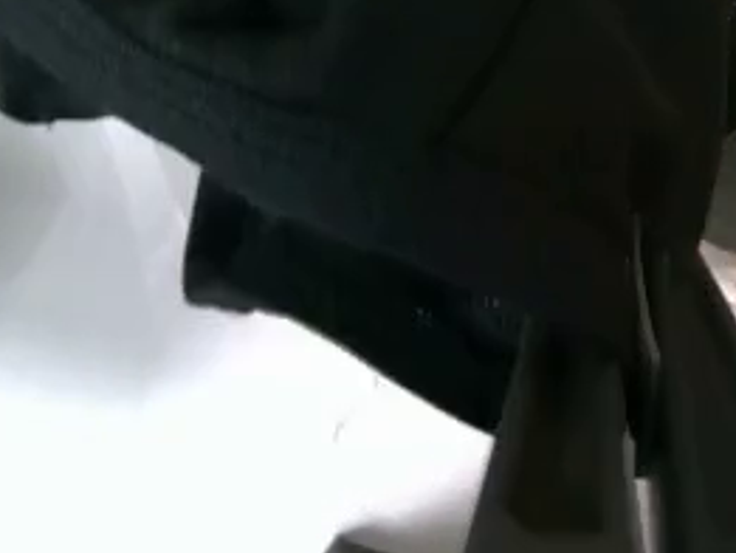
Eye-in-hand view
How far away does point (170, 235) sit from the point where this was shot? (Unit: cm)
Approximately 61.1cm.
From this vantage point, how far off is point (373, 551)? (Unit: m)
Somewhere near 0.750m.
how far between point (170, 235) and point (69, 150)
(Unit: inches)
Somewhere around 3.0in.
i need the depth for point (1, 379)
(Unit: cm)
Depth: 61.7cm.
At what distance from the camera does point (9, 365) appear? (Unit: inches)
It's roughly 24.2in from the lens.
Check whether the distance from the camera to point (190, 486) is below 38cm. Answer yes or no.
no
